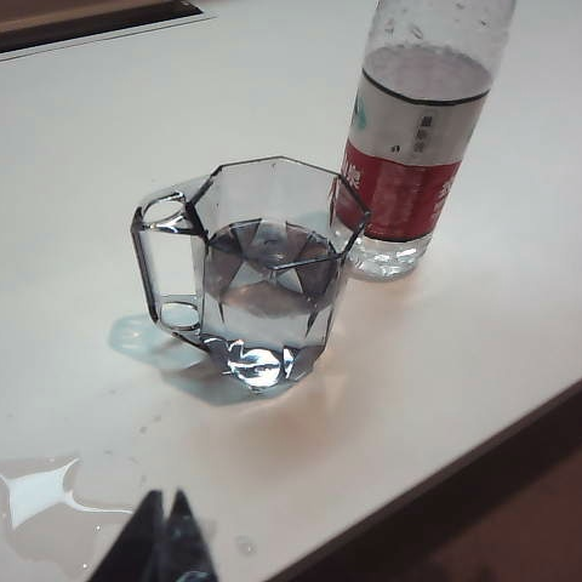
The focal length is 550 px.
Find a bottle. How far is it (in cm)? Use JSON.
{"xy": [432, 60], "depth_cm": 26.4}
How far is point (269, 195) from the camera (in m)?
0.281
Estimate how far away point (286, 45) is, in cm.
60.3
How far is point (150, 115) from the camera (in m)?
0.496
